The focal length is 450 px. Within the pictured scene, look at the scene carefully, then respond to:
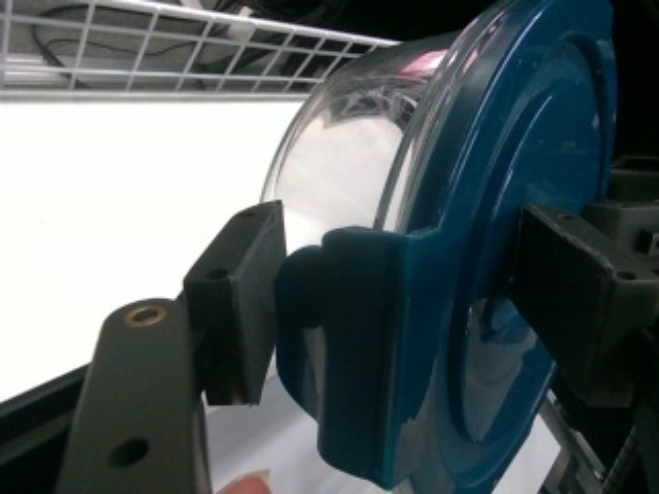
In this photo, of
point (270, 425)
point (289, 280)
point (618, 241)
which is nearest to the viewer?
point (289, 280)

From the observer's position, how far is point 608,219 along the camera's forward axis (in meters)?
0.147

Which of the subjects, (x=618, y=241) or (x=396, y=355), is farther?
(x=618, y=241)

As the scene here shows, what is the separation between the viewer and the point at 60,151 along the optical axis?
211 millimetres

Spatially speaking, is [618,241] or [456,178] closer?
[456,178]

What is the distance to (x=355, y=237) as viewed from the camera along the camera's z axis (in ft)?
0.267

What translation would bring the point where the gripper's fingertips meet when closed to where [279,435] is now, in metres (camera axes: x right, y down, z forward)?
(-0.059, 0.170, 0.291)

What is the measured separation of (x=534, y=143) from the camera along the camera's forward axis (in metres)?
0.114

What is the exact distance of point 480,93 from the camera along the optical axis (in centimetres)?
8.9

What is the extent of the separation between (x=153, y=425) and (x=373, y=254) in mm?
43

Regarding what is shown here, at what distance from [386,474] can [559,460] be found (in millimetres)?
633

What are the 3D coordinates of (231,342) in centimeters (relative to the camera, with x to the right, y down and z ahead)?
(-1.7, 1.7, 8.0)

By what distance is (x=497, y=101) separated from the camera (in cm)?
9.0

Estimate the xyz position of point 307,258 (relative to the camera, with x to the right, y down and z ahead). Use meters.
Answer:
(-0.004, 0.002, 0.095)

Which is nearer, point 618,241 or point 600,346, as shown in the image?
point 600,346

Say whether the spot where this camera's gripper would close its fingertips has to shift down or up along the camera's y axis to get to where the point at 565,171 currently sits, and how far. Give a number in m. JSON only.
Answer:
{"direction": "up", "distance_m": 0.020}

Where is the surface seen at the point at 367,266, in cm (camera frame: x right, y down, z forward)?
(0.7, 0.4, 8.1)

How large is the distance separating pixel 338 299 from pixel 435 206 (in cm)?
2.6

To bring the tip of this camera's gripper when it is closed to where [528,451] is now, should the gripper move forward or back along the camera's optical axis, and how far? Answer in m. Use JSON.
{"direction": "forward", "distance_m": 0.441}

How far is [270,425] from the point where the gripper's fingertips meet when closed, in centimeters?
34.0

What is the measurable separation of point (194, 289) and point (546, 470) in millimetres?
630

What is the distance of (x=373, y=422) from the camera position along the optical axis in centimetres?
8.8

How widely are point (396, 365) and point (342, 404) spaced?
0.015 metres

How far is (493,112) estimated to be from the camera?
90mm

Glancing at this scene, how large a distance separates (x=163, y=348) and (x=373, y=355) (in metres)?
0.037

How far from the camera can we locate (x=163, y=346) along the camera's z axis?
0.226ft

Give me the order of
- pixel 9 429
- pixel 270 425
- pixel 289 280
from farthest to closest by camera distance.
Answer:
pixel 270 425
pixel 289 280
pixel 9 429
